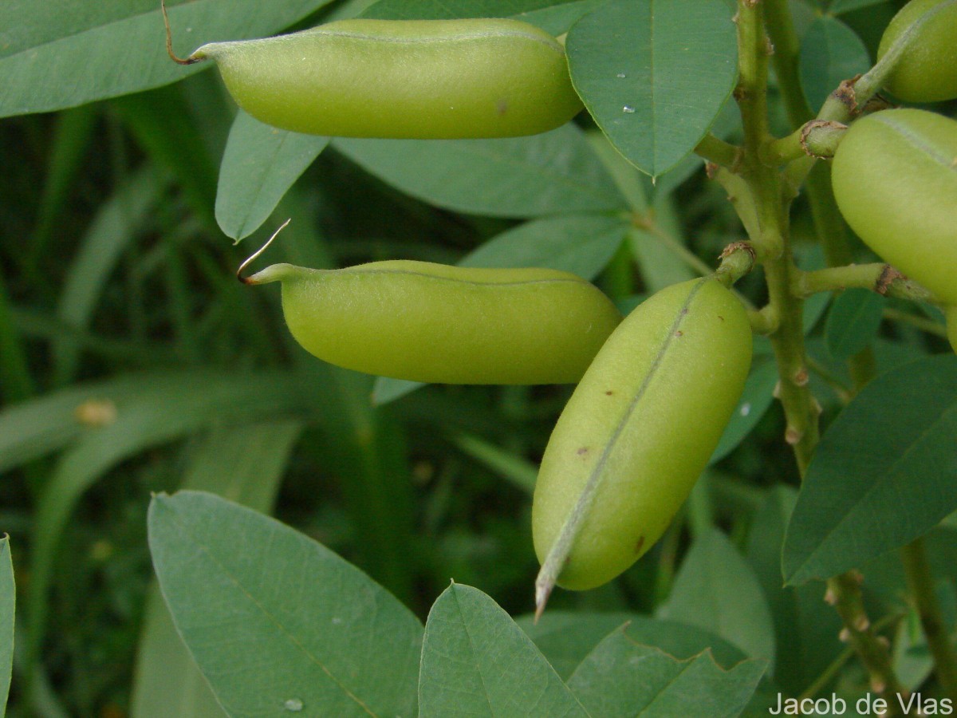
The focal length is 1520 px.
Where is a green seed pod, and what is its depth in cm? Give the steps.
Position in the image: (403, 80)
Edges: (187, 59), (569, 82)
Span in the image = sqrt((569 - 187)^2 + (82 - 59)^2) = 383 px
True span ≈ 4.1 cm
Distance = focal length * true span / span in the image = 1520 * 4.1 / 383 = 16.3 cm
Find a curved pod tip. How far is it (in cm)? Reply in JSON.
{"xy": [269, 270], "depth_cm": 16.0}
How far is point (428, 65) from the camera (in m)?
0.162
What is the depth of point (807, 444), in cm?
18.7
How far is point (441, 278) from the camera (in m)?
0.168
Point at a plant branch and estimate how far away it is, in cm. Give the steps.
Position in the image: (860, 279)
Edges: (795, 278), (933, 295)
Span in the image = sqrt((933 - 795)^2 + (295 - 278)^2) = 139 px
True span ≈ 1.5 cm
Distance = focal length * true span / span in the image = 1520 * 1.5 / 139 = 16.4 cm
